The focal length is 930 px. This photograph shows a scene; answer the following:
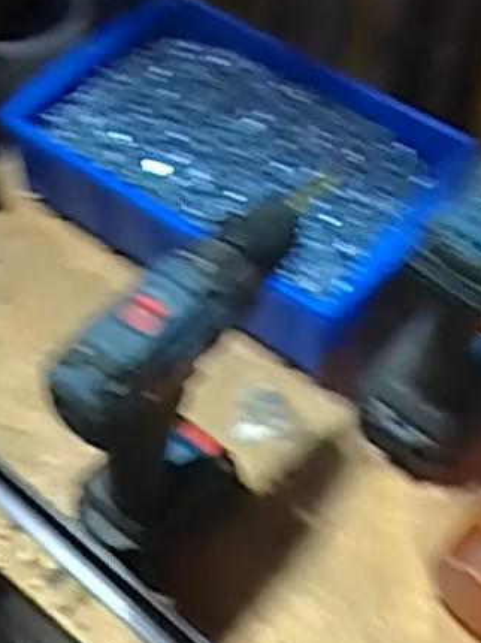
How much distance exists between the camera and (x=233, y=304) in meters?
0.447

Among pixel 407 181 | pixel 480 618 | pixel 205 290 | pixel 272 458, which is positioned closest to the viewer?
pixel 205 290

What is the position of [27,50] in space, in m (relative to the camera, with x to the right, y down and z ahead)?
(-0.168, -0.215, 0.730)

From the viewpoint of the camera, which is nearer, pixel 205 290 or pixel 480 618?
pixel 205 290

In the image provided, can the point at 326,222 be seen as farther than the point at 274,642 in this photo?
Yes

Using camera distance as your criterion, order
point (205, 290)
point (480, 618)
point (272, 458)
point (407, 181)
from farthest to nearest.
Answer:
point (407, 181), point (272, 458), point (480, 618), point (205, 290)

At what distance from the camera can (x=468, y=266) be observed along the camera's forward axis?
44.6 centimetres

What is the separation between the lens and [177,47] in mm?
750

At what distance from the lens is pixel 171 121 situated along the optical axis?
2.310 ft

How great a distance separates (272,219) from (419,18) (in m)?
0.496

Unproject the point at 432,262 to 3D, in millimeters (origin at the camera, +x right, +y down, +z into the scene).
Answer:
(95, -29, 459)

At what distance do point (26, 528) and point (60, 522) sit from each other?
0.88 inches

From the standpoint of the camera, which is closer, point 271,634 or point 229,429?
point 271,634

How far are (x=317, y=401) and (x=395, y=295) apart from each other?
9.1 centimetres

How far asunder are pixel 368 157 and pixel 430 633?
1.102ft

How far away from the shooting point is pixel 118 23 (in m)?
0.722

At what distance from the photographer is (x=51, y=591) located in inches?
22.45

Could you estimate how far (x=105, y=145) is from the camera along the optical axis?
0.692 meters

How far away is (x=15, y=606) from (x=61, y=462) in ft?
1.864

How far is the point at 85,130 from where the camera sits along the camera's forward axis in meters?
0.692

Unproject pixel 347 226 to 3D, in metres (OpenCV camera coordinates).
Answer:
(0.077, -0.068, 0.667)

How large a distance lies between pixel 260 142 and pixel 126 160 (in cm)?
10.3

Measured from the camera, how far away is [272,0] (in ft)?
3.341
